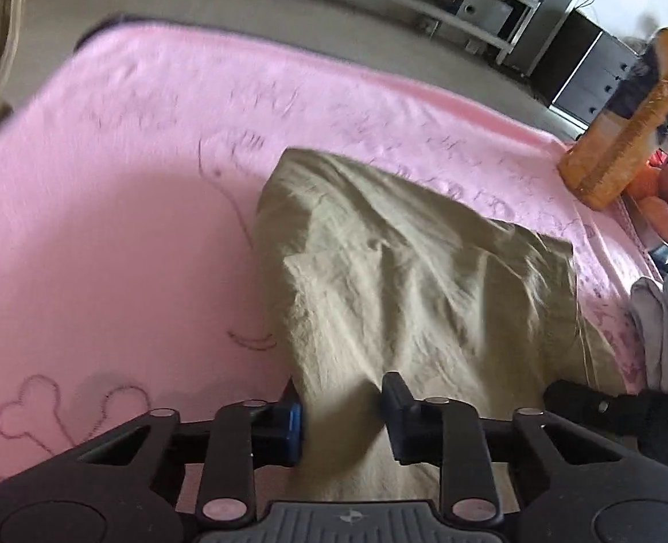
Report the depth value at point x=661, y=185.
17.6 inches

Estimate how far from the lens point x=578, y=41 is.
67.4 inches

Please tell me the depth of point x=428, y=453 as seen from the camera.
3.8 inches

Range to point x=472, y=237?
8.8 inches

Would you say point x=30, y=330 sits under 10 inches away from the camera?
Yes

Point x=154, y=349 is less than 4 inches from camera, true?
No

